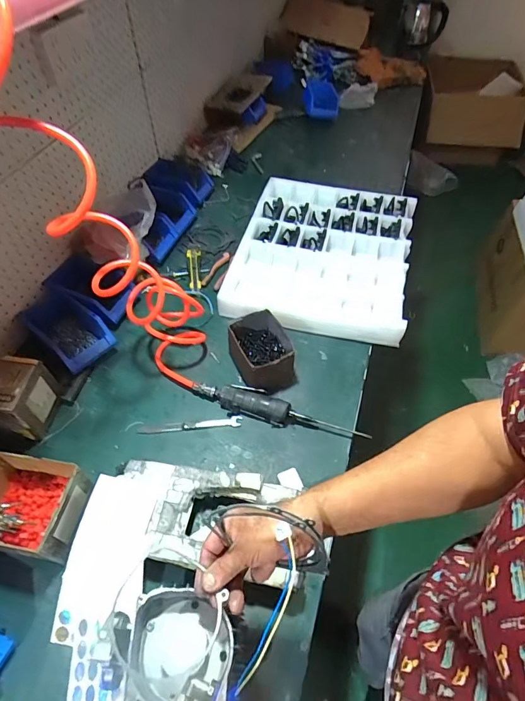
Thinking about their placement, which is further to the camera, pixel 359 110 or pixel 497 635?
pixel 359 110

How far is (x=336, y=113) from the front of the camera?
1.536 meters

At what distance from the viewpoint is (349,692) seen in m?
1.113

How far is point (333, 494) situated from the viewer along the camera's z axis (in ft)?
1.414

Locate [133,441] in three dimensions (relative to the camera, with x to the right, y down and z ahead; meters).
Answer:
(-0.249, 0.176, 0.778)

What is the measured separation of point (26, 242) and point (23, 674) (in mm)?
739

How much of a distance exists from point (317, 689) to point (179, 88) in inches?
69.19

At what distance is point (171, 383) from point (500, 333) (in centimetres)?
162.6

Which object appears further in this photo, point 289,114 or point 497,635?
point 289,114

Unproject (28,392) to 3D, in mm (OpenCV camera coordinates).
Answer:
(-408, 73, 701)

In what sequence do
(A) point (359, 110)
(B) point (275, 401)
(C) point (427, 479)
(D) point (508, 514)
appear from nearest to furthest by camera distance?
(D) point (508, 514) → (C) point (427, 479) → (B) point (275, 401) → (A) point (359, 110)

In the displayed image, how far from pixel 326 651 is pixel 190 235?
48.59 inches

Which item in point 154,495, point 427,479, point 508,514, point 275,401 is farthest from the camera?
point 275,401

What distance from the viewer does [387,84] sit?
66.34 inches

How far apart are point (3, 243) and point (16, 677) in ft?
2.349

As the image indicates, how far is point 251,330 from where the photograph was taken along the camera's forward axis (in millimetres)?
890

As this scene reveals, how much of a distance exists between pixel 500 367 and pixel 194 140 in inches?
61.70

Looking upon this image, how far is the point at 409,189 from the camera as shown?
93.24 inches

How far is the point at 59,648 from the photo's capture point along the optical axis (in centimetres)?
59.0

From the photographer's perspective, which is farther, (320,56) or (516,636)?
(320,56)

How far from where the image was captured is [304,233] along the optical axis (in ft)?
3.539

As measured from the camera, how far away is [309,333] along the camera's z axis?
95.1 centimetres

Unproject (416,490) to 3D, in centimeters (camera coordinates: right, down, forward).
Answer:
(15.7, 14.3, 41.2)
